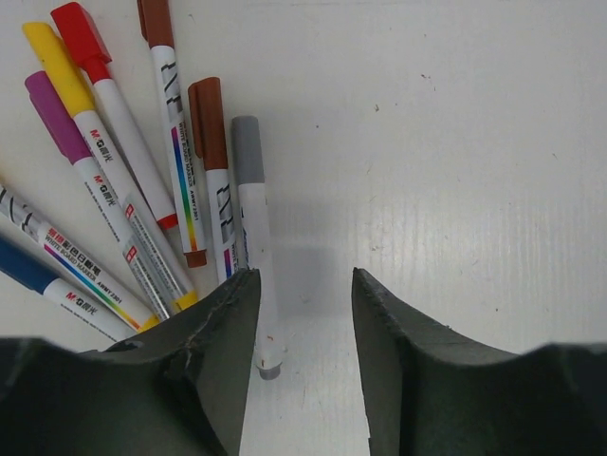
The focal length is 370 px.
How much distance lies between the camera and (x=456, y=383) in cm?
4.6

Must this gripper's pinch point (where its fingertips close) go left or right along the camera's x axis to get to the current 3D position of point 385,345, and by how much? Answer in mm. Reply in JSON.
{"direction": "right", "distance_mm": 18}

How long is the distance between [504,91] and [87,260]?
0.699 ft

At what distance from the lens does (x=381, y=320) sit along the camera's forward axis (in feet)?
0.299

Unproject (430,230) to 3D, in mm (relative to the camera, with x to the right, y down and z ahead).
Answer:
(62, -1, 181)

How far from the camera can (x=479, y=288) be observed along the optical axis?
184 mm

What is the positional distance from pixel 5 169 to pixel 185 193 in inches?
3.48

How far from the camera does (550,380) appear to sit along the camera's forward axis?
0.032m

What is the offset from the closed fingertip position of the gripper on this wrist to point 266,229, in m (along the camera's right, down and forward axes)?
(-0.018, -0.019, 0.024)

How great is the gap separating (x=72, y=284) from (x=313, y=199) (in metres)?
0.121

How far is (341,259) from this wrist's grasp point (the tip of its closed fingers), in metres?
0.037

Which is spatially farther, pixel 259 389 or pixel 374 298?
pixel 259 389

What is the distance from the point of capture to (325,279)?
18.1 centimetres

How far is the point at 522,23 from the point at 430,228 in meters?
0.107

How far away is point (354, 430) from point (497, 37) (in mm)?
205

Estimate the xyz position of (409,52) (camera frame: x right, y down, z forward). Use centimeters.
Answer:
(5.0, -8.5, 17.5)

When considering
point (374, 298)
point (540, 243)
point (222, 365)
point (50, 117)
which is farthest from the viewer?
point (540, 243)

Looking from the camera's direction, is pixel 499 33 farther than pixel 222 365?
Yes

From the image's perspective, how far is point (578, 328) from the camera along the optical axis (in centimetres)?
18.7

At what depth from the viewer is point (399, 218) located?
180 mm

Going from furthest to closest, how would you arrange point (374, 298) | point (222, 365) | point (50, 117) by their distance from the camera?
point (50, 117) → point (374, 298) → point (222, 365)

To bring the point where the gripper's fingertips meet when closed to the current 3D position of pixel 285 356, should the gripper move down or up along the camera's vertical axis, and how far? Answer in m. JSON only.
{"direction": "down", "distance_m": 0.044}

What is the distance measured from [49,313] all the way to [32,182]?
0.205ft

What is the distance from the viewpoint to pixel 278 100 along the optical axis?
17.5 cm

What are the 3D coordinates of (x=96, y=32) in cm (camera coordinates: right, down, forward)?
(-9.4, -8.9, 16.6)

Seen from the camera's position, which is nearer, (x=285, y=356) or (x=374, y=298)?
(x=374, y=298)

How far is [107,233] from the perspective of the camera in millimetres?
176
